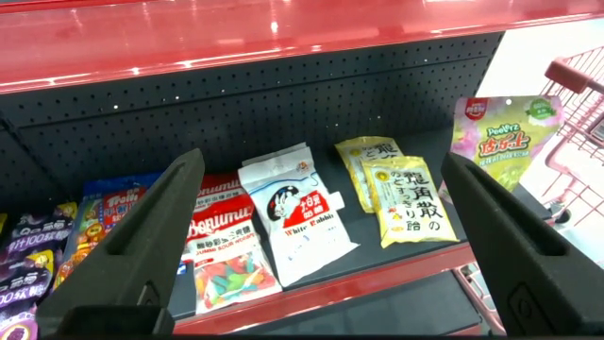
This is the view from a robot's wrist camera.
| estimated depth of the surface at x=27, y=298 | 44.5 cm. |
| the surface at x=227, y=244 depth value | 48.1 cm. |
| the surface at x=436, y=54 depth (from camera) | 60.0 cm. |
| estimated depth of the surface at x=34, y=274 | 47.2 cm. |
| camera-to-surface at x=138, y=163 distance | 57.6 cm. |
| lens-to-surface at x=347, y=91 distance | 60.1 cm. |
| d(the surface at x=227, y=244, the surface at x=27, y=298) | 29.2 cm. |
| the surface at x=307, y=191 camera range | 53.7 cm. |
